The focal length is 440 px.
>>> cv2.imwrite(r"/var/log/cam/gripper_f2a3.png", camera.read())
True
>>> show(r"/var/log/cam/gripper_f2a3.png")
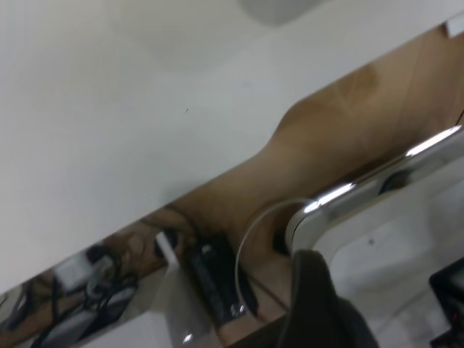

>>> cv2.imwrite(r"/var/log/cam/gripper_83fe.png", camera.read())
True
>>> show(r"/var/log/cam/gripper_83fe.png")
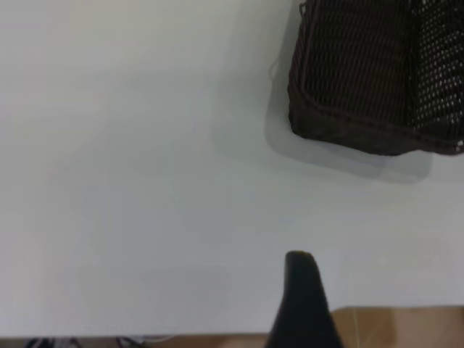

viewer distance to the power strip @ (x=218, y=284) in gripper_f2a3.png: 119.7 centimetres
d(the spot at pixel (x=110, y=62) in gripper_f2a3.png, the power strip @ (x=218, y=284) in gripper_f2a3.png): 89.7 centimetres
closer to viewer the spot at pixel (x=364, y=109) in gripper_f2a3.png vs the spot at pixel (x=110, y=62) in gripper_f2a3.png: the spot at pixel (x=110, y=62) in gripper_f2a3.png
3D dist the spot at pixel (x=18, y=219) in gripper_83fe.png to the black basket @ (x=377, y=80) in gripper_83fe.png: 44.0 centimetres
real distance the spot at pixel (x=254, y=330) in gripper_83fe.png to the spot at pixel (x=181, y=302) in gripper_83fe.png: 7.7 centimetres
